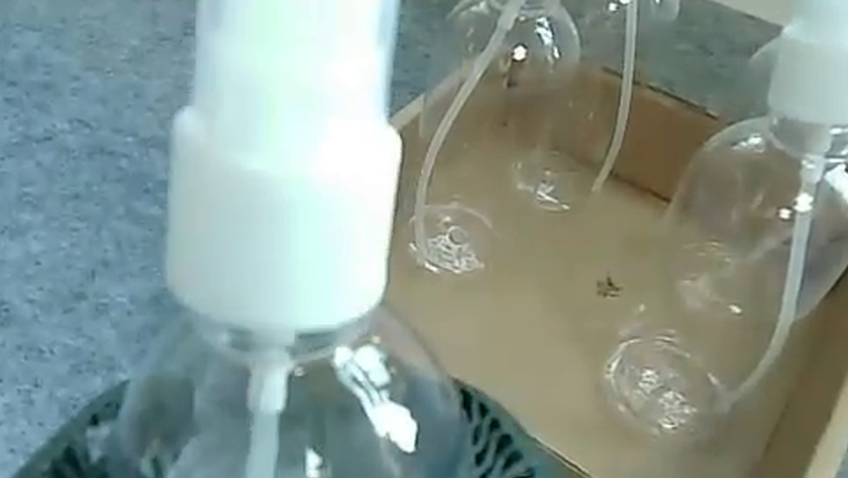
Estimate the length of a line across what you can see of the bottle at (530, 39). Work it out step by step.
True span ≈ 3.8 cm
Edge pixels: (449, 15), (577, 54)
Span in the image = √((577 − 449)² + (54 − 15)²) = 134 px
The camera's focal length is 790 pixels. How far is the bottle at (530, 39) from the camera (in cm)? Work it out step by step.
Distance = focal length × true span / span in the image = 790 × 3.8 / 134 = 22.4 cm
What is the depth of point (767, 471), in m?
0.21
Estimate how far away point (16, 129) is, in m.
0.32
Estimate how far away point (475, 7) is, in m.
0.22
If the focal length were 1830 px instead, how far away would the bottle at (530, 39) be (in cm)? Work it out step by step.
Distance = focal length × true span / span in the image = 1830 × 3.8 / 134 = 51.9 cm
